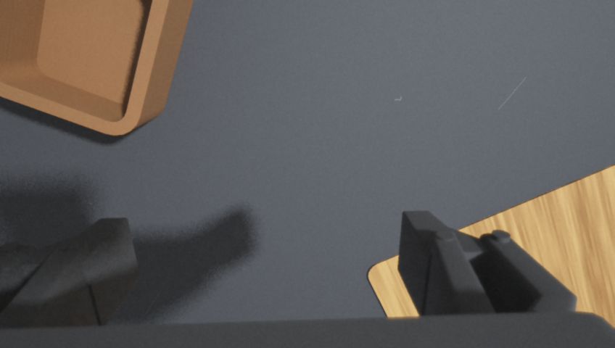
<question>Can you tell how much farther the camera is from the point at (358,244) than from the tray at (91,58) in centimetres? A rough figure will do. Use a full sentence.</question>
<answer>The point at (358,244) is more remote from the camera than the tray at (91,58) by 5 centimetres.</answer>
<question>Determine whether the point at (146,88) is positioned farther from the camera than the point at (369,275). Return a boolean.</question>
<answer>false</answer>
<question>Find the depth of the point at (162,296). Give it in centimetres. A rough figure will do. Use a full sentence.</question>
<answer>In this image, the depth of the point at (162,296) is roughly 27 centimetres.</answer>
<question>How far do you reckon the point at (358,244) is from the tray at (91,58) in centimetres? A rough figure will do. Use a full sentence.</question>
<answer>The segment joining the point at (358,244) and the tray at (91,58) has a length of 21 centimetres.</answer>
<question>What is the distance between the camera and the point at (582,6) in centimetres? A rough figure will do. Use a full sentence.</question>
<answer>The point at (582,6) appears at a camera distance of 21 centimetres.</answer>
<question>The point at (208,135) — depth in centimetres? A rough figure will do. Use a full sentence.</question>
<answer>From the viewpoint of this photo, the point at (208,135) is 23 centimetres away.</answer>
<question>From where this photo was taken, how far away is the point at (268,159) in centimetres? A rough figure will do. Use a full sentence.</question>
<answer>Seen from the camera, the point at (268,159) lies at a depth of 24 centimetres.</answer>
